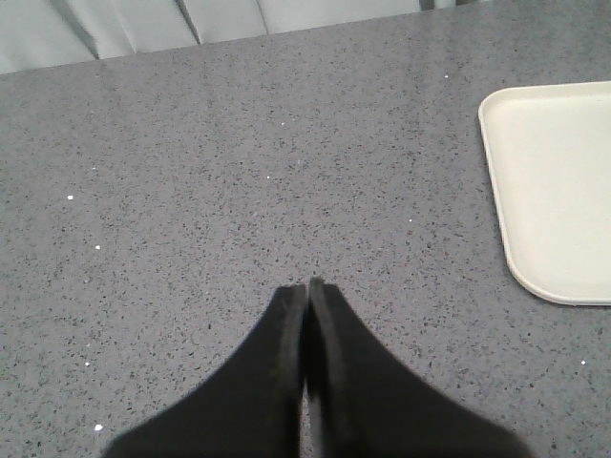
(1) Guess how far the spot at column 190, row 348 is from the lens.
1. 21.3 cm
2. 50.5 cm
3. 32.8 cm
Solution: 3. 32.8 cm
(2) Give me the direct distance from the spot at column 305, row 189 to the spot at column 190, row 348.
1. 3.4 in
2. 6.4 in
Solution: 2. 6.4 in
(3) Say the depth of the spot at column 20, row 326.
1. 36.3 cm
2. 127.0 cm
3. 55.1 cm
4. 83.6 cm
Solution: 1. 36.3 cm
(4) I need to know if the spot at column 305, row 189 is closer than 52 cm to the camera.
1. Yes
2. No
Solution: 1. Yes
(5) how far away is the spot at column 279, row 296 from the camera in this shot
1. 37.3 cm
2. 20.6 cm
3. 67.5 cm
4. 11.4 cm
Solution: 4. 11.4 cm
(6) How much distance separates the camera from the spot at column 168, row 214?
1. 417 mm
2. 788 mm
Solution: 1. 417 mm
